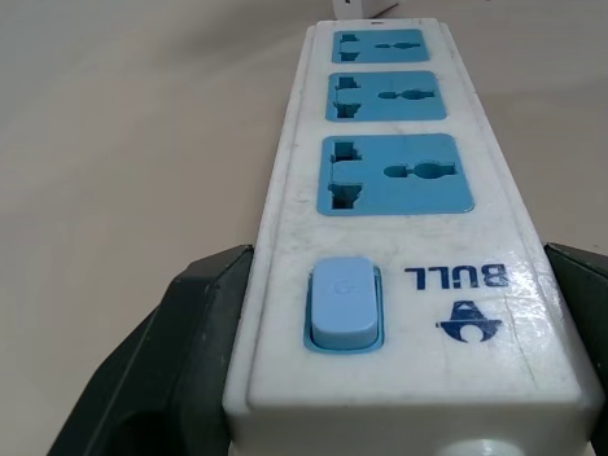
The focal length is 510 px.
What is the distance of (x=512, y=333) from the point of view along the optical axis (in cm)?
7.7

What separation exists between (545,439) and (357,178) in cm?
6.4

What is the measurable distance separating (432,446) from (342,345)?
20 millimetres

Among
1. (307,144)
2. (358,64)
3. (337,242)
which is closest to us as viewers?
(337,242)

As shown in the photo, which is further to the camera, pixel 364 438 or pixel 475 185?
pixel 475 185

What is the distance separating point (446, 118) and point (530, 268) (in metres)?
0.061

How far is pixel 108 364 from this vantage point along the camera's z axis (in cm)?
6.7

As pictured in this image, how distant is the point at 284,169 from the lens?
122 millimetres

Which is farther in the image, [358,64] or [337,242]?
[358,64]

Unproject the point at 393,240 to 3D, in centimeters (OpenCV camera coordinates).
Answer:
(1.7, 0.2, 9.5)

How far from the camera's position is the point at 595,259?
0.078 m

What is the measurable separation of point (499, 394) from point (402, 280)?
2.5 cm

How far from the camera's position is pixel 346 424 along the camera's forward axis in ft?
0.242

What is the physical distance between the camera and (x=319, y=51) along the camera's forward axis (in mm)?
184

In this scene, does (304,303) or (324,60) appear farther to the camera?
(324,60)

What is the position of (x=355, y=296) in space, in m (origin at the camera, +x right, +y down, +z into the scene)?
(0.008, 0.011, 0.081)

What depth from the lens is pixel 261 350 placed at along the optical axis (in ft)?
0.259

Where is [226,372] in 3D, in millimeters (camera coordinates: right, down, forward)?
(-11, 21, 77)

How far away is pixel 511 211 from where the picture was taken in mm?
100

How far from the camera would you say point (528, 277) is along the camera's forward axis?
3.34 inches

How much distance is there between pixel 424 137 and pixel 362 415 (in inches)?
3.01

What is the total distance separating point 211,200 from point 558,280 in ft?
0.400

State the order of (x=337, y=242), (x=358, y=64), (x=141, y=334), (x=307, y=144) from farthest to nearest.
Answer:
(x=358, y=64)
(x=307, y=144)
(x=337, y=242)
(x=141, y=334)
